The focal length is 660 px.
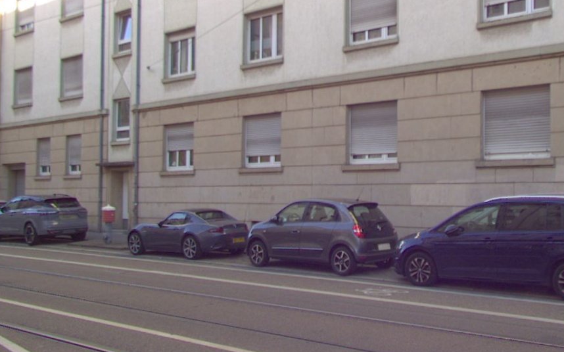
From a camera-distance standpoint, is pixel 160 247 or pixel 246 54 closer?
pixel 160 247

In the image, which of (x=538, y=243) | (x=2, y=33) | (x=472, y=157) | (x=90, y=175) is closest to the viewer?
(x=538, y=243)

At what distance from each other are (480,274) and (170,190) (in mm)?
14554

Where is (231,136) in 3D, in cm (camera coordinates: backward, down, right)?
(-2140, -124, -161)

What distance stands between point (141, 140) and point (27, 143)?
28.1 feet

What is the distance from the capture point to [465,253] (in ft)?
36.5

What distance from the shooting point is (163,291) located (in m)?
10.7

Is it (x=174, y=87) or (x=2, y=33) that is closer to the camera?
(x=174, y=87)

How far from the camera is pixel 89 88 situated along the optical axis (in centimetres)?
2728

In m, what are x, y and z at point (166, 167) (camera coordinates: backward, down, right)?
(-23.97, -0.28, -4.07)

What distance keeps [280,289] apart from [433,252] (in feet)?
9.32

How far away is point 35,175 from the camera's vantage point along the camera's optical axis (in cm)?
3014

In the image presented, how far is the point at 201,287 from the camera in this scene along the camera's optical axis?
11273 millimetres

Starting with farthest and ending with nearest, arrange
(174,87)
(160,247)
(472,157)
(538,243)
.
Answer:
1. (174,87)
2. (160,247)
3. (472,157)
4. (538,243)

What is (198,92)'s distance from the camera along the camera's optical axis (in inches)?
888

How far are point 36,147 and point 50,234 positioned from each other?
9531 mm

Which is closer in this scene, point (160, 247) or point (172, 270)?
point (172, 270)

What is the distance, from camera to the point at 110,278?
12.7m

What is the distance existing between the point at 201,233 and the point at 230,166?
506 centimetres

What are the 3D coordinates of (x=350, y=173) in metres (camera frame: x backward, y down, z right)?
(-17.93, -0.08, 1.90)

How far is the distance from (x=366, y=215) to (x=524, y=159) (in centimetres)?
399

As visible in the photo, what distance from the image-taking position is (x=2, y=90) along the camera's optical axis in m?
32.6

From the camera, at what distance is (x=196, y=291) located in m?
10.8
